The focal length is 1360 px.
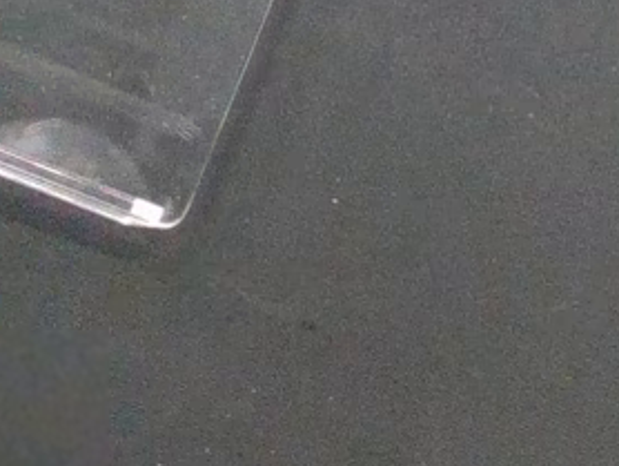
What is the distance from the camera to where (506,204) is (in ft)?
1.151

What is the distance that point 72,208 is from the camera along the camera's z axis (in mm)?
329

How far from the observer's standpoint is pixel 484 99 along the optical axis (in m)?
0.356

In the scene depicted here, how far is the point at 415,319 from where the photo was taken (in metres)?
0.340

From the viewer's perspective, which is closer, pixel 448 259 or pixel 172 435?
pixel 172 435

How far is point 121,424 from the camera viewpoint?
0.321m

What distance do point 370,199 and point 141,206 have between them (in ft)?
0.188

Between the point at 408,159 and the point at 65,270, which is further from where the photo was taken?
the point at 408,159

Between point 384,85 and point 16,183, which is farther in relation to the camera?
point 384,85

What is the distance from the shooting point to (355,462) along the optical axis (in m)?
0.330

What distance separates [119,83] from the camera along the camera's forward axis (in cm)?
33.7

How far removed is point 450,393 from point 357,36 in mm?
95

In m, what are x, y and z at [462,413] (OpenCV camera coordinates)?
(0.038, 0.045, 0.337)

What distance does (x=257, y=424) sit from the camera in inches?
12.86

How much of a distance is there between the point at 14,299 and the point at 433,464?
0.350 feet

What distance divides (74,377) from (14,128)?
0.061 meters

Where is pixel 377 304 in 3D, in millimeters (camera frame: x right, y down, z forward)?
(17, 18, 339)

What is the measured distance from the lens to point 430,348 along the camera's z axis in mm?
339

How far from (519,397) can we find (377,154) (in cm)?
7.1

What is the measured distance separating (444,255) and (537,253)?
0.025 meters

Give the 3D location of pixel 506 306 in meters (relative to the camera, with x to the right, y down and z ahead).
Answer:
(0.050, 0.019, 0.345)
